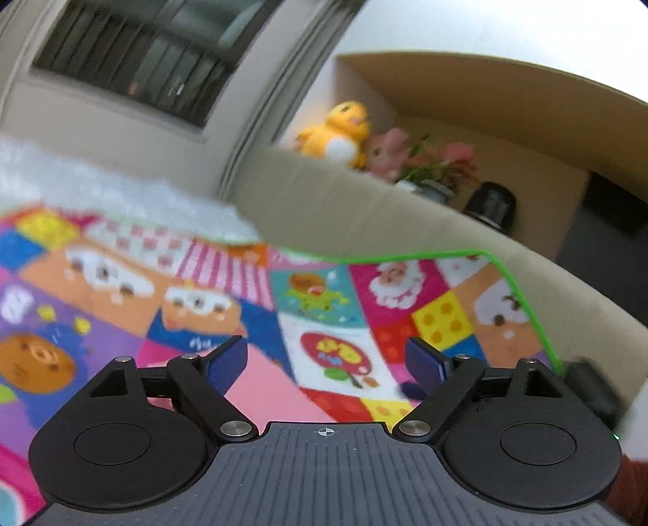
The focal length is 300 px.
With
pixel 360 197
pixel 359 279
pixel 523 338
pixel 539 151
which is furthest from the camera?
pixel 539 151

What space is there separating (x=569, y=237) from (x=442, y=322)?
0.593m

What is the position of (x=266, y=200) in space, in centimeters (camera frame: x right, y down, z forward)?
(-22.4, -25.5, 107.0)

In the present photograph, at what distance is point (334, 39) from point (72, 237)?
2.001 m

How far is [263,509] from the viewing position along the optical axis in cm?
3.8

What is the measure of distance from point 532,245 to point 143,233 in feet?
3.923

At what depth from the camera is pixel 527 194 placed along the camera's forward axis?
38.33 inches

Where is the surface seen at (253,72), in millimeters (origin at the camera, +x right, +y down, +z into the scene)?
(-491, -1312, 1655)

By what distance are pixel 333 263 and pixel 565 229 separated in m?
0.868

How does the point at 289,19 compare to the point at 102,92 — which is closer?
the point at 102,92

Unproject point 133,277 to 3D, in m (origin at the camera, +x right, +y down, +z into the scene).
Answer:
(-0.283, 0.011, 0.375)

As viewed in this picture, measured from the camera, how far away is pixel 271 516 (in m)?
0.037

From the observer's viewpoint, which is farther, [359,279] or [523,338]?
[359,279]

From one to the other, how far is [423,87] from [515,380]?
1337 millimetres

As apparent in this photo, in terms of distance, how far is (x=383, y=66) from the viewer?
1062mm

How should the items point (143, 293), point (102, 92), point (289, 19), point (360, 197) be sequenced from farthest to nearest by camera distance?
1. point (289, 19)
2. point (102, 92)
3. point (360, 197)
4. point (143, 293)

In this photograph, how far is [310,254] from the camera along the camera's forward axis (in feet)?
2.563

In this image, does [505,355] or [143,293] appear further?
[505,355]

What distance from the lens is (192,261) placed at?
526 mm

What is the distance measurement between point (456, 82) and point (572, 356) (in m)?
0.995

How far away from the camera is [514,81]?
26.56 inches

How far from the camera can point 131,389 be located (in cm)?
6.9

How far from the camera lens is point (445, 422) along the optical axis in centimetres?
6.4
